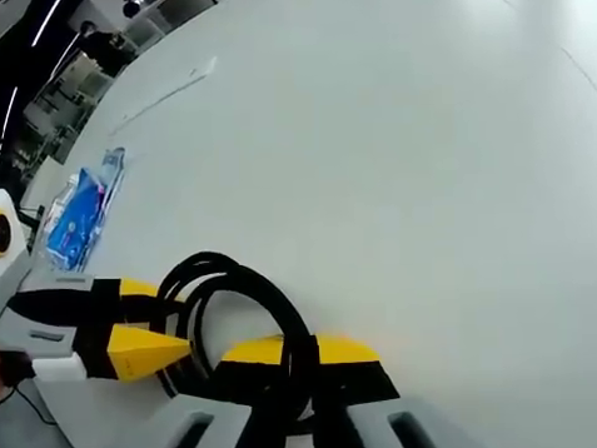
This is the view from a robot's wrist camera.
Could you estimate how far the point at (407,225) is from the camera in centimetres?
~13.8 centimetres
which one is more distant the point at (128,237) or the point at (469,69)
the point at (128,237)
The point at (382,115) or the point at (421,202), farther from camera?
the point at (382,115)
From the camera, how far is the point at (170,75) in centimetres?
~41.8 centimetres
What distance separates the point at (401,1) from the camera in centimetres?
~24.1 centimetres
